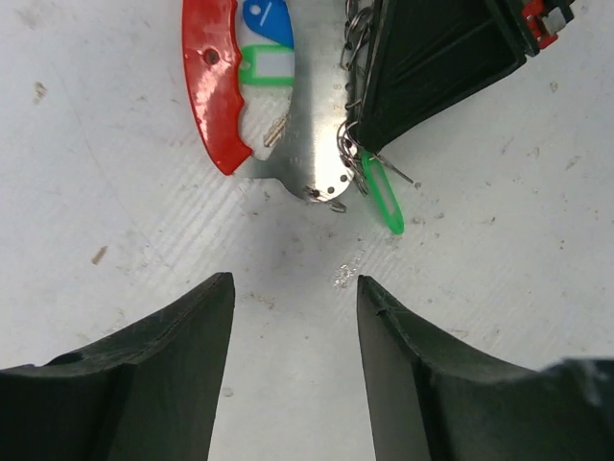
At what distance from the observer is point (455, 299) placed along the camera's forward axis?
249 mm

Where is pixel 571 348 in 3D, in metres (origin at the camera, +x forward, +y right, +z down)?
(0.257, 0.166, 0.074)

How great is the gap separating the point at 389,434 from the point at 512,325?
0.199 meters

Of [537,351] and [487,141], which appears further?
[537,351]

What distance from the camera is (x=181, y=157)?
0.229m

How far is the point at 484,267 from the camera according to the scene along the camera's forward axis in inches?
9.71

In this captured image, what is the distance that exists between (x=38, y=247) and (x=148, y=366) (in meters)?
0.201

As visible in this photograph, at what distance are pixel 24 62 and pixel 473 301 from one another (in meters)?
0.284

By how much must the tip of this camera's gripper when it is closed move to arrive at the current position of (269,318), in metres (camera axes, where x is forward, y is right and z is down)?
(0.095, -0.018, 0.033)

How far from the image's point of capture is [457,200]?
240 mm

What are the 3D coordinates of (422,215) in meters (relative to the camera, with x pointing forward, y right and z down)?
(0.240, 0.067, -0.009)

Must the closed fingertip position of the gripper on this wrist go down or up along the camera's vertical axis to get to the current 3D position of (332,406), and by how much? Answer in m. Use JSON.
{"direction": "down", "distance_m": 0.090}

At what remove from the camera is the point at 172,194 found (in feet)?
0.760

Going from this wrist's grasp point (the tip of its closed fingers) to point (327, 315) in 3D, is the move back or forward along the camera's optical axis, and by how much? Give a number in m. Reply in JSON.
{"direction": "forward", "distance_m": 0.097}

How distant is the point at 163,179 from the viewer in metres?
0.230

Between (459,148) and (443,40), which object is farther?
(459,148)

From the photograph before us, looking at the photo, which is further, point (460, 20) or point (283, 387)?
point (283, 387)

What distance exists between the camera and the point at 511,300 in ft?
0.822

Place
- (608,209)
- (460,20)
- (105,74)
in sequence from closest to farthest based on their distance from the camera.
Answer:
(460,20), (105,74), (608,209)

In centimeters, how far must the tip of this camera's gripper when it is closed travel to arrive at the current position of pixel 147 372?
8.1

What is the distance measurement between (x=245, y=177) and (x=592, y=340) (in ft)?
0.777

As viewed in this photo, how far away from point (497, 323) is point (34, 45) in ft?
0.997

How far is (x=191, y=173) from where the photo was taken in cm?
23.0

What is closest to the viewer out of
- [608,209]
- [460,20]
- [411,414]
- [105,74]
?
[411,414]

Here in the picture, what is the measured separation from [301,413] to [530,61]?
0.244 meters

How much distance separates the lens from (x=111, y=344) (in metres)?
0.084

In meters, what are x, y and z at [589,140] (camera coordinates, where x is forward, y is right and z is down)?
(0.239, 0.164, -0.052)
